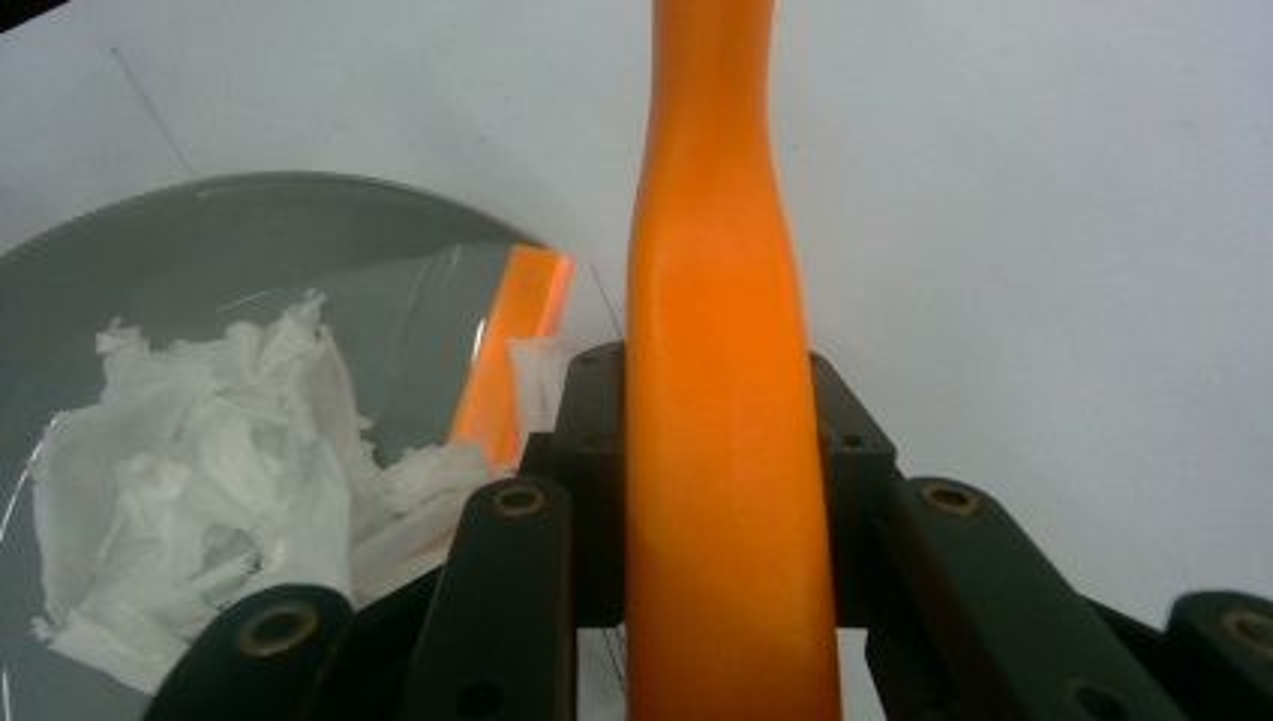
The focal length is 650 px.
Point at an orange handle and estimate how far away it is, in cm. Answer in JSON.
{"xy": [731, 611], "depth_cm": 7.0}
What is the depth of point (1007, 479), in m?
0.14
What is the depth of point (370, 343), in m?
0.18
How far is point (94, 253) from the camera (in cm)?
17.4
